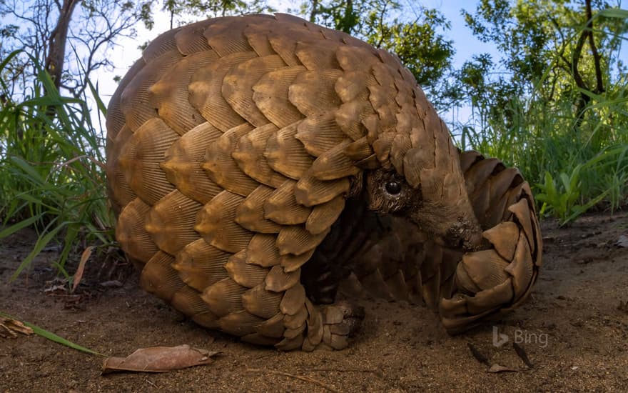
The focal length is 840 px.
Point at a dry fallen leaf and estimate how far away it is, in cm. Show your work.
Position in the image: (159, 359)
Edges: (103, 365), (219, 352)
Span in pixels = √((219 − 103)² + (365 − 352)²) = 117 px
Physical span ≈ 9.5 cm
Distance from the camera = focal length × physical span ÷ span in pixels = 840 × 9.5 ÷ 117 = 68.2 cm
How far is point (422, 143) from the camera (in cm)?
68.6
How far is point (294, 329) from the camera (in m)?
0.717
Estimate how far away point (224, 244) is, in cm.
68.2
